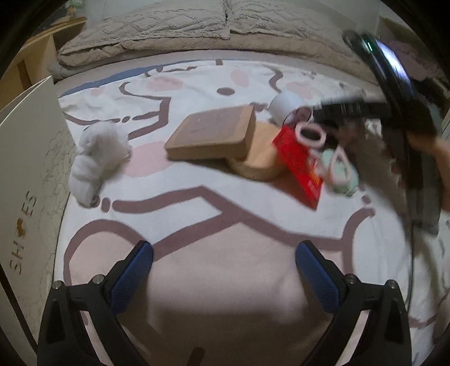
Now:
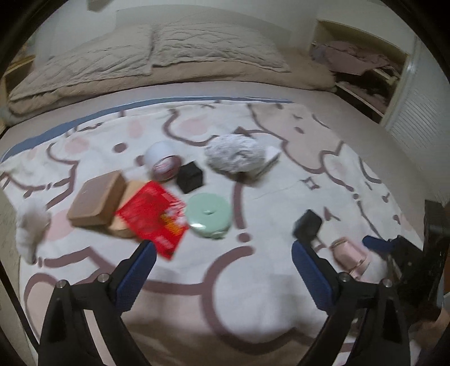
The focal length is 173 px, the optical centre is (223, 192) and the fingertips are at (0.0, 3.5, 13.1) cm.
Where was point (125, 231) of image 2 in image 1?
[263, 170]
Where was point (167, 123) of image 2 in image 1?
[273, 80]
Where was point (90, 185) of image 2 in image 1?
[202, 116]
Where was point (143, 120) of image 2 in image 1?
[246, 72]
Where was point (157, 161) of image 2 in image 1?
[296, 107]
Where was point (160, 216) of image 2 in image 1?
[305, 161]
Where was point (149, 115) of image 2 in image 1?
[250, 69]
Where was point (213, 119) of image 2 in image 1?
[315, 88]
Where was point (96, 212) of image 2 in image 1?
[235, 139]
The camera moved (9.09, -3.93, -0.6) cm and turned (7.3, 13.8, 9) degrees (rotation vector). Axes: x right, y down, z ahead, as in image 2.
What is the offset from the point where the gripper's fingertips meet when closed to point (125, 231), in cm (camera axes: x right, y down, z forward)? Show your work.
In image 1: (263, 170)
Lens distortion: too large to triangulate
Depth by eye ≈ 14.2 cm
Right of the camera ≈ -9.3 cm
Down from the camera ≈ 3.6 cm
Offset = (right, down, depth) − fingertips = (-9.3, 3.6, 14.2) − (0.0, 3.5, 13.1) = (-9.3, 0.1, 1.1) cm
Would the fingertips close on that exact spot? no
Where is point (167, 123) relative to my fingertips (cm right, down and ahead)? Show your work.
In image 1: (273, 80)
Lens distortion: too large to triangulate
Depth by eye ≈ 27.3 cm
Right of the camera ≈ -9.7 cm
Down from the camera ≈ -12.2 cm
Offset = (right, down, depth) − fingertips = (-9.7, -12.2, 27.3) − (0.0, 3.5, 13.1) = (-9.7, -15.7, 14.2) cm
Would the fingertips close on that exact spot? no
